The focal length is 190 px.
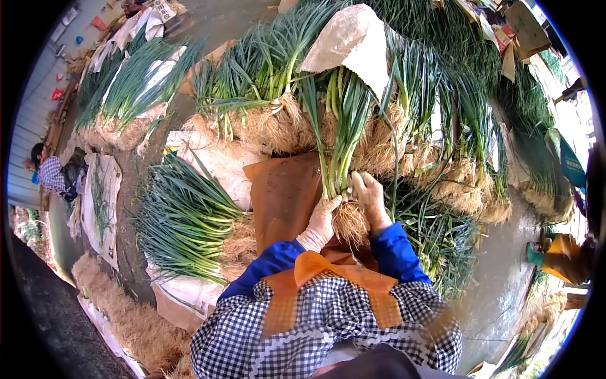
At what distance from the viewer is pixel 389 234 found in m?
0.42

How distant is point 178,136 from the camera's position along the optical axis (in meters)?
0.99

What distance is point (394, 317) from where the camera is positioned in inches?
8.46

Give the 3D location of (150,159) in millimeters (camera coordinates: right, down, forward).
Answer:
(-1084, -229, 1021)

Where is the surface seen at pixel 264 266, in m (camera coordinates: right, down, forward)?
(-0.093, 0.168, 0.411)

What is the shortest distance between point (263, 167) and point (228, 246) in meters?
0.39

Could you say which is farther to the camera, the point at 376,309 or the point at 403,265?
the point at 403,265

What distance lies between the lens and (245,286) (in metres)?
0.39

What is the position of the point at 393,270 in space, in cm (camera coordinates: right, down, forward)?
(21.0, 18.8, 40.3)

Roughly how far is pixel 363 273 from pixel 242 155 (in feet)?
2.47

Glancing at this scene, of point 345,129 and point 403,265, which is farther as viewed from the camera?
point 345,129

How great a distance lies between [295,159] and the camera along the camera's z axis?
0.56 metres

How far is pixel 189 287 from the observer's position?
2.691ft

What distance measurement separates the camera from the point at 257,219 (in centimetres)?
57.0

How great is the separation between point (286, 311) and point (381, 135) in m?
0.50

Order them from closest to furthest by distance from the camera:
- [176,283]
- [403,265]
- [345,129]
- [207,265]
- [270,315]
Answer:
[270,315]
[403,265]
[345,129]
[207,265]
[176,283]

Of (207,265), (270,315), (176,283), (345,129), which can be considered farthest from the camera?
(176,283)

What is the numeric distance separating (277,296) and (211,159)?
2.829 feet

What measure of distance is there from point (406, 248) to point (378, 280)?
0.15 metres

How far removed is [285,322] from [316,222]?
0.25m

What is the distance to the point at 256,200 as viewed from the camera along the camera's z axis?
589mm

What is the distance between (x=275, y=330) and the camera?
208mm

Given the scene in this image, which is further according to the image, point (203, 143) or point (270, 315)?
point (203, 143)
